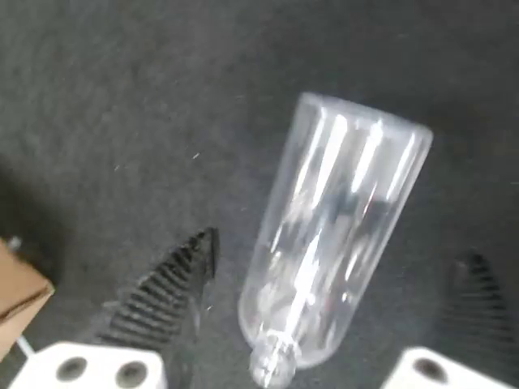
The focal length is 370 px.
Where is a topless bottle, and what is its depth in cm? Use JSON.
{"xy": [332, 235], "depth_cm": 16.1}
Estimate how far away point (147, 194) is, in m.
0.18
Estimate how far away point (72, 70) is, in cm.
17.6
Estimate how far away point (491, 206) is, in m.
0.15
